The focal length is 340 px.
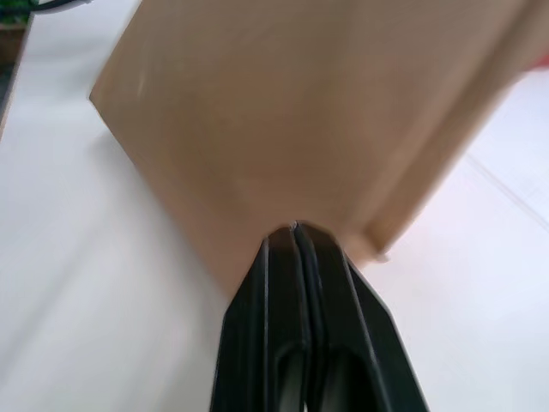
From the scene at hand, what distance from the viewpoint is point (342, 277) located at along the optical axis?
6.7 centimetres

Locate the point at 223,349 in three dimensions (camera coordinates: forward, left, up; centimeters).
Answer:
(5.9, 0.8, -2.5)

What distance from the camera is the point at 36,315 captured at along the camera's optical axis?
0.562 feet

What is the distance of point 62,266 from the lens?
19.0 cm

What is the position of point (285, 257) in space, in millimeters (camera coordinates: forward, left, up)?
(71, -3, -11)

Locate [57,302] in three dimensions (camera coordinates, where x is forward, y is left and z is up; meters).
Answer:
(0.177, 0.112, -0.051)

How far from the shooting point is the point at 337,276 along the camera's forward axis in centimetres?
6.7

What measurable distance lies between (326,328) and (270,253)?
0.068 feet

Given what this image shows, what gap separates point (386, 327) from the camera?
0.062 meters

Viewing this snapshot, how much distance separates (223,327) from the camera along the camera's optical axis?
6.3 cm

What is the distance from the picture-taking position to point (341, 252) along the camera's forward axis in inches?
2.91

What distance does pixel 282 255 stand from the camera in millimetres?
72

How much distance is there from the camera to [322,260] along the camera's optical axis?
0.070 m
